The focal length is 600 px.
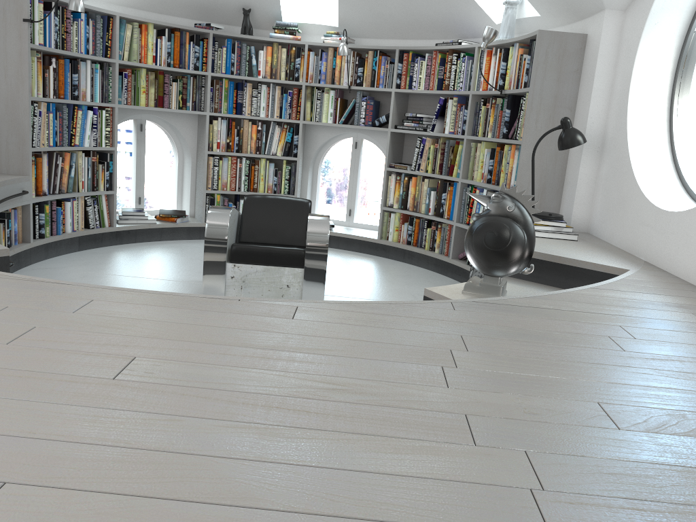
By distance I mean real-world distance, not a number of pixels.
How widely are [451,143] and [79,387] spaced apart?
15.4ft

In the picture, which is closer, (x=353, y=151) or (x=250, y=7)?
(x=250, y=7)

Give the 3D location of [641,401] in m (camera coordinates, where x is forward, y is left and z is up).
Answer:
(1.46, -0.71, -0.39)

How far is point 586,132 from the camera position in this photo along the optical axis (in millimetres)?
4084

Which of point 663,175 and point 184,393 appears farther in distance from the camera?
point 663,175

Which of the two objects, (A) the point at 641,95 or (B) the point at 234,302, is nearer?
(B) the point at 234,302

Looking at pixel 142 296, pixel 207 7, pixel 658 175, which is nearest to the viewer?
pixel 142 296

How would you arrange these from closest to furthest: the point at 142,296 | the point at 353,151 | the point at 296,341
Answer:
the point at 296,341 → the point at 142,296 → the point at 353,151

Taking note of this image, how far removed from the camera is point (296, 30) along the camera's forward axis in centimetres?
599

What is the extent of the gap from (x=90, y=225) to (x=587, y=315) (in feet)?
14.7

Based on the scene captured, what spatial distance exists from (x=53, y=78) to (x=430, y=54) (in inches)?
128

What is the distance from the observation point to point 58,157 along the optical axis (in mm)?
4936

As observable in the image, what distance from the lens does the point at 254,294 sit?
4.06m

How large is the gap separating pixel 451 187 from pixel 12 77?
11.9 feet

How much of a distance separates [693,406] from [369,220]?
28.9 metres

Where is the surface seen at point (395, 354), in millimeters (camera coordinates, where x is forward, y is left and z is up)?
(1624, -127, -301)

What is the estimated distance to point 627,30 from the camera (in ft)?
12.7

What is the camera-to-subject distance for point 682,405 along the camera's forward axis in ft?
4.80

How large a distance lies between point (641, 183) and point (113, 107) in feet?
14.1

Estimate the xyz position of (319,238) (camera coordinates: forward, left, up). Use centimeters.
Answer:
(402, 19, 3)

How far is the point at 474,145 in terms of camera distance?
17.2ft

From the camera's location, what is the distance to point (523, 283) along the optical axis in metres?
3.31

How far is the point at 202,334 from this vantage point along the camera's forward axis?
64.7 inches
